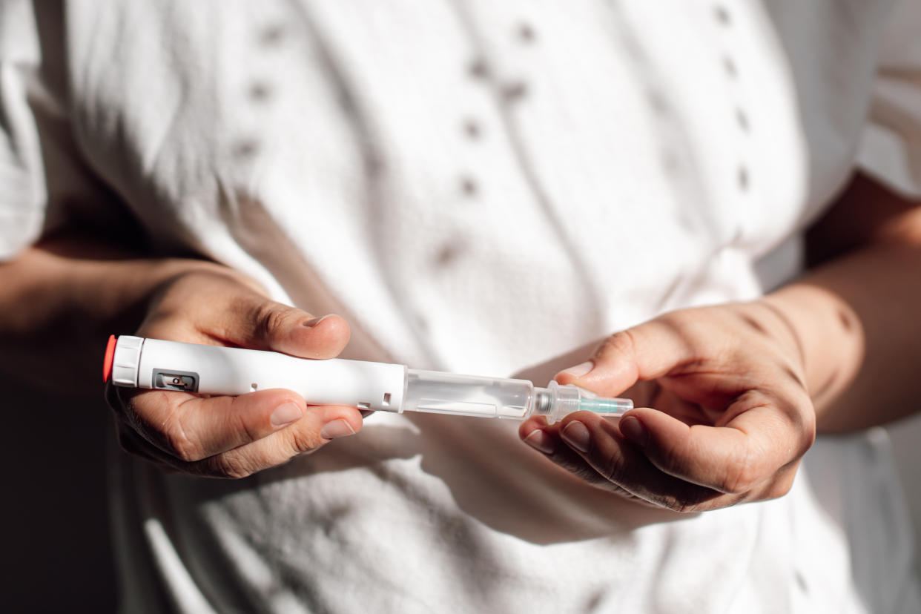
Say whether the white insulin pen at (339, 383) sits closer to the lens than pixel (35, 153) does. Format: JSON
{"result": true}

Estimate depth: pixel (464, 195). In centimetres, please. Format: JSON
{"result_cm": 27.3}

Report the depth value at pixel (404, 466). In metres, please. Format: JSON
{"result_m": 0.279}

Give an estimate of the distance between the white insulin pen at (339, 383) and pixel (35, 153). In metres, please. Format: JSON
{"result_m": 0.157}

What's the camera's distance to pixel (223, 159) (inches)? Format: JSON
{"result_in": 10.6}

